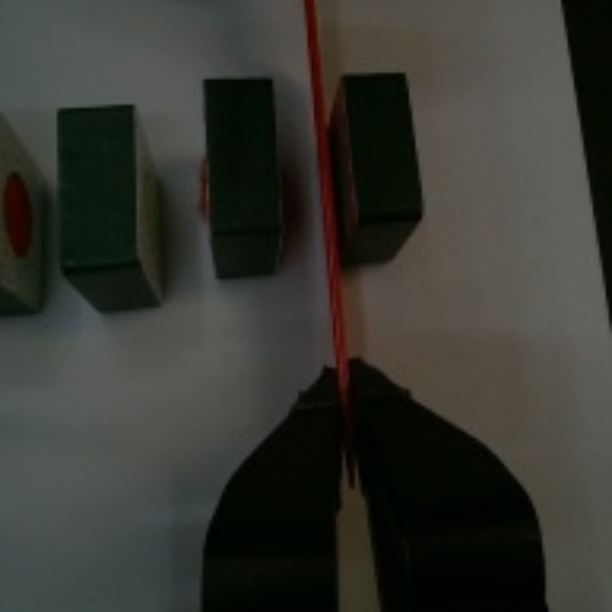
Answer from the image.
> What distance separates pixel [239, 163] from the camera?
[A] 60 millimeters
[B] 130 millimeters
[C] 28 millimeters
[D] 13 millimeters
B
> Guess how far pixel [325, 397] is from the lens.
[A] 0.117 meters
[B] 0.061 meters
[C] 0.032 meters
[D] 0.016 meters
A
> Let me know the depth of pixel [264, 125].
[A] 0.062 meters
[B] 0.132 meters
B
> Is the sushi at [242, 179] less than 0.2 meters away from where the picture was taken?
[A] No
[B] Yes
B
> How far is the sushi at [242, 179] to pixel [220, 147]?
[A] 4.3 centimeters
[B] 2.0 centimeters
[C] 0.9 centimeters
C
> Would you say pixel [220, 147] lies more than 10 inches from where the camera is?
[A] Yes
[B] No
B
